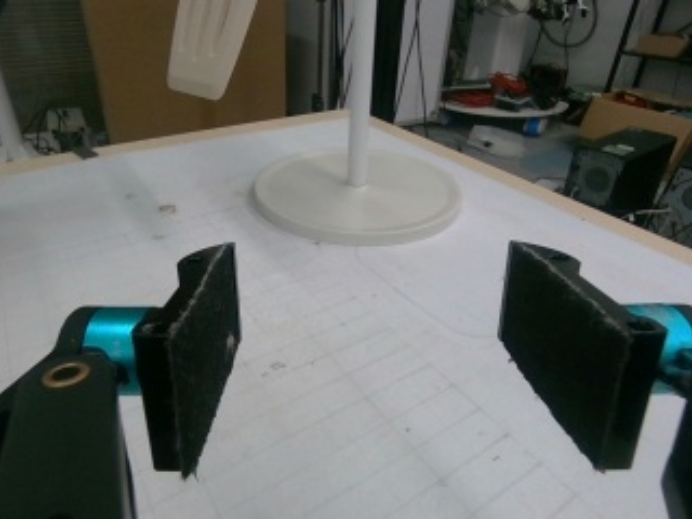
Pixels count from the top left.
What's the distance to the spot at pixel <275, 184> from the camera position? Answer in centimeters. around 47.3 cm
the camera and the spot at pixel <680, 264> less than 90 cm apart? yes
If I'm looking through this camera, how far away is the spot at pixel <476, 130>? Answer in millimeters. around 2691 mm
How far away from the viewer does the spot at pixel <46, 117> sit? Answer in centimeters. around 201.4 cm
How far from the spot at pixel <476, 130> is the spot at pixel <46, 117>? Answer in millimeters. around 2180 mm
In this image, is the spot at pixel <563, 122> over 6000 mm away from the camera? no
